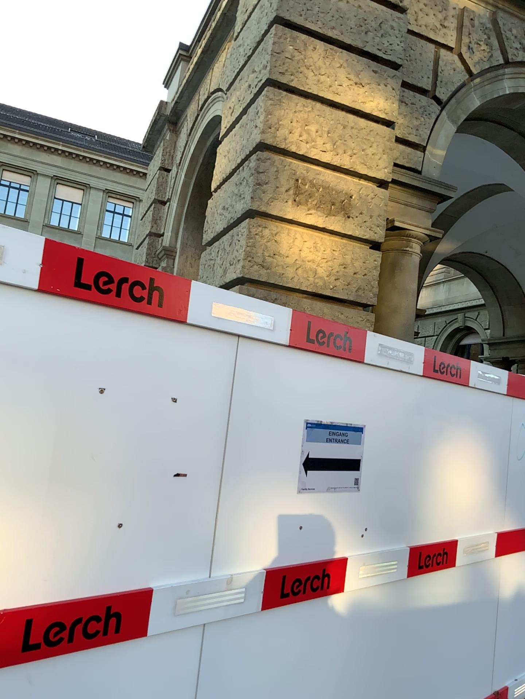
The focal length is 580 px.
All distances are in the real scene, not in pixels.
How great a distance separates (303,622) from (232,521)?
2.06ft

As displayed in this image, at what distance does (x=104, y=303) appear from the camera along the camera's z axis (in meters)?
1.73

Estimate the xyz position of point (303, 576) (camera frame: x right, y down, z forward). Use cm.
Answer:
(17, 95, 235)

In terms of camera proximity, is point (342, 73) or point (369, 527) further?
point (342, 73)

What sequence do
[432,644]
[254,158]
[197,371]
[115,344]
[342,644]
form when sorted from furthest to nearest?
[254,158] > [432,644] > [342,644] > [197,371] > [115,344]

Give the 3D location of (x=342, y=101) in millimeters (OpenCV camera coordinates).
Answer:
(635, -1908, 4598)

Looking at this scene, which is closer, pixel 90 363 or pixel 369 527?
pixel 90 363

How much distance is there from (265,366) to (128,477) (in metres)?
0.68

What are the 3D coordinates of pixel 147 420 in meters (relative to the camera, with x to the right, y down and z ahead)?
(-0.36, 0.25, 1.85)

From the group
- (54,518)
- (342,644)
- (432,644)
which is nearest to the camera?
(54,518)

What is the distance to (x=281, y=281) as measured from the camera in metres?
4.30

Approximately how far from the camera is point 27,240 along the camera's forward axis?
1.54 metres

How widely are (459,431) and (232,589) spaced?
1.73 m

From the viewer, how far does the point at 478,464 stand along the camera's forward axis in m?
3.45

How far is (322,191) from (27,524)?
3.52 meters

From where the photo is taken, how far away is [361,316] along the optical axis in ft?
15.1

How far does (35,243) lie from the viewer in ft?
5.26

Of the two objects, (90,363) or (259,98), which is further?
(259,98)

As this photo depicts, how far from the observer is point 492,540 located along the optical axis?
3.60m

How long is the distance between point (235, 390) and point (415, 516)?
1434 millimetres

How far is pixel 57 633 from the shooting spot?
1.63 metres

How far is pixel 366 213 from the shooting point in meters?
4.65

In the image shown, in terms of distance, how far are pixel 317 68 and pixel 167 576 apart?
3.99 meters
